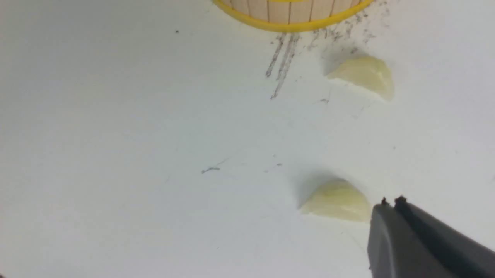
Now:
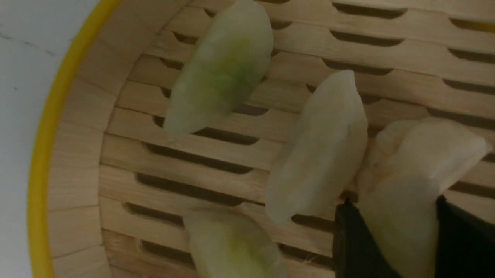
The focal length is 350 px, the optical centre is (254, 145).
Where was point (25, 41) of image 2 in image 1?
out of view
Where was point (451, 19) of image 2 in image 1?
out of view
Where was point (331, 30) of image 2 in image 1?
out of view
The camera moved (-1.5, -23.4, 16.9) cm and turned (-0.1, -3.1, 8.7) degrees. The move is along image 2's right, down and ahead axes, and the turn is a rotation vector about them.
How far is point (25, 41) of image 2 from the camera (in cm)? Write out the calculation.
Same point in image 1: out of view, so can't triangulate
Depth ≈ 21.8 cm
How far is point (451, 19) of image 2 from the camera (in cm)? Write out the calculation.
Same point in image 1: out of view, so can't triangulate
Depth ≈ 15.0 cm
